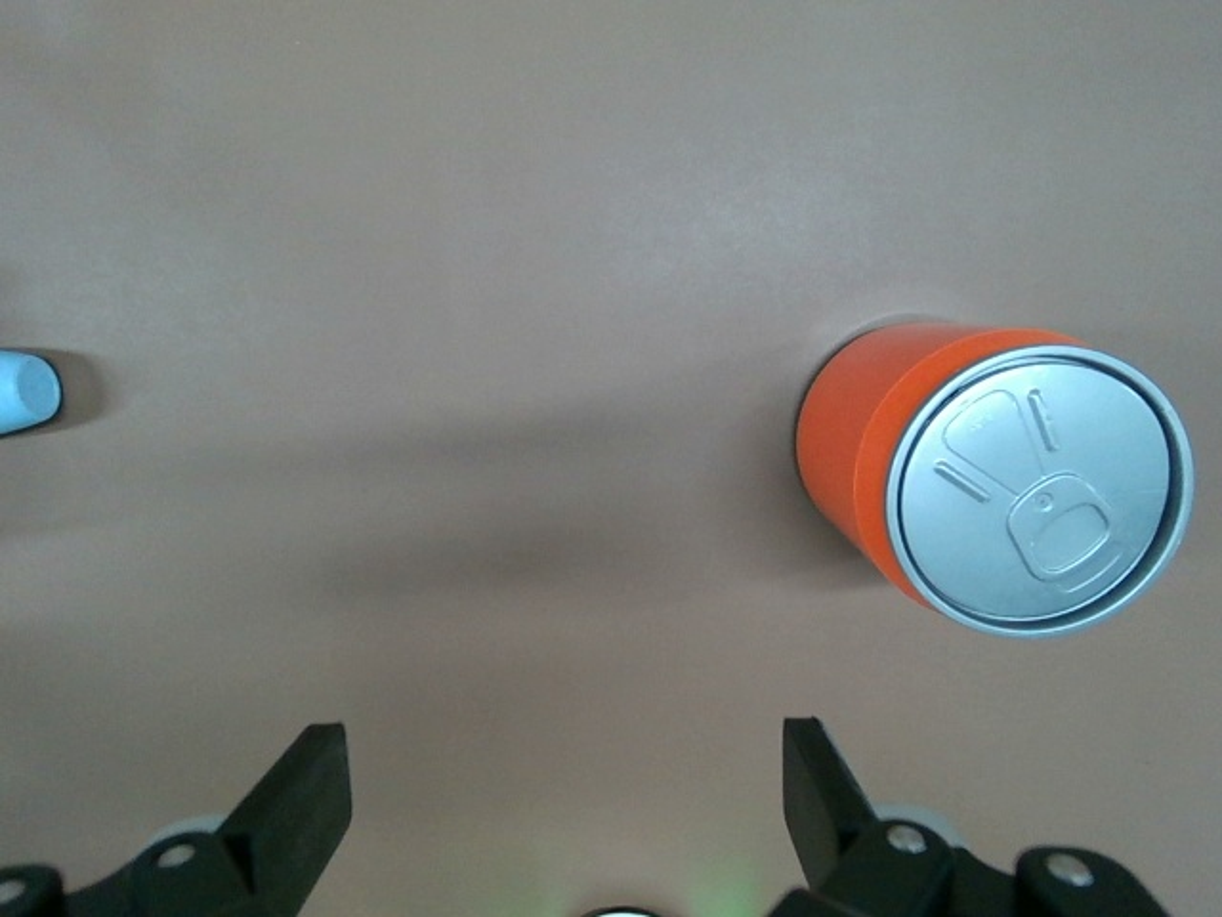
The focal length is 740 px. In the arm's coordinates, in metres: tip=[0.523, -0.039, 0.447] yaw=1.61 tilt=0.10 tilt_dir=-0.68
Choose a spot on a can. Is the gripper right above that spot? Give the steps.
Can: at (1003, 467)
Where the gripper would land: (631, 431)
Offset right in the image ≈ 0.211 m
Offset up in the image ≈ 0.008 m (measured in the arm's xy plane; from this camera angle, the point appears below the landing spot)
Image right, in the arm's axes = (cos(yaw), sin(yaw)) = (cos(1.61), sin(1.61)) = (-0.039, 0.999)
Image up, in the arm's axes = (-sin(yaw), cos(yaw)) = (-0.999, -0.039)
Move = offset right × image right + offset up × image up = 0.211 × (-0.039, 0.999) + 0.008 × (-0.999, -0.039) = (-0.016, 0.210) m
Target = tip + move = (0.523, -0.039) + (-0.016, 0.210) = (0.507, 0.171) m
Length of the move = √((-0.016)² + 0.210²) = 0.211 m
Lined up (within 0.02 m)? 0.211 ≥ 0.02, so no
